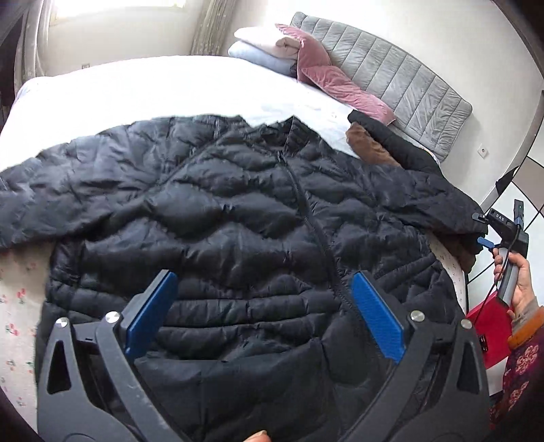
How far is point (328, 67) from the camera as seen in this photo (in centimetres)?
114.8

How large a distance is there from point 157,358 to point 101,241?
10.1 centimetres

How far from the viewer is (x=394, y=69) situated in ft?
3.46

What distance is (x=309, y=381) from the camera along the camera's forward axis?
12.1 centimetres

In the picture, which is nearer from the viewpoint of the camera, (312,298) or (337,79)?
(312,298)

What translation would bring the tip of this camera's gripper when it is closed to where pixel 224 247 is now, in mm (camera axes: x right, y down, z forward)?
(-34, -10, 46)

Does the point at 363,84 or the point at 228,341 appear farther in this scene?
the point at 363,84

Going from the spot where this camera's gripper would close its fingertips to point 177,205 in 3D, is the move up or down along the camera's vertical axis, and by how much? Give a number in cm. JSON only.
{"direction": "up", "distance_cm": 4.8}

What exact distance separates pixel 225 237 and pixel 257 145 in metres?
0.21

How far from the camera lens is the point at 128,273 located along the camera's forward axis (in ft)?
0.42

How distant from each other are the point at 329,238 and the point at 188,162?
0.644 feet

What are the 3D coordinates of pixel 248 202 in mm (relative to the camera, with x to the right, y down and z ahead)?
(-16, -17, 219)

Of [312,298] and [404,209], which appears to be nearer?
[312,298]

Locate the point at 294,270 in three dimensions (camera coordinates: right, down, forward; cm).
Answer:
(2.9, 4.9, 19.4)

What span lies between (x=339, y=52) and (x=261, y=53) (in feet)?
2.17

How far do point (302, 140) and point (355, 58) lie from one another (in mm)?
1531

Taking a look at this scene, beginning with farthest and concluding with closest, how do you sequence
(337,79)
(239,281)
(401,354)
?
(337,79)
(239,281)
(401,354)

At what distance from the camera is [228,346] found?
129 millimetres

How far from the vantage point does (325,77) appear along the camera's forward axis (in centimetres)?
114.1

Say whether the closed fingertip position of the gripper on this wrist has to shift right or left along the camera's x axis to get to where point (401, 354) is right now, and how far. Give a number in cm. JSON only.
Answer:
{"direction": "right", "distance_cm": 5.1}

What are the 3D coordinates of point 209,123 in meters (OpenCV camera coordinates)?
(-0.093, -0.161, 0.323)

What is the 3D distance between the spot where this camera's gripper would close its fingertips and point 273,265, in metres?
0.06

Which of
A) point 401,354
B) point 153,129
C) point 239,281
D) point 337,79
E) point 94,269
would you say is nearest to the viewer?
point 401,354

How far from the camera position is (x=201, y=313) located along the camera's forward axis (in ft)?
0.46

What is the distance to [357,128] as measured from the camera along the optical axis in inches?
19.97

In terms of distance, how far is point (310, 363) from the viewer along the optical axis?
5.16 inches

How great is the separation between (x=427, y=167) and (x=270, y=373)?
2.113ft
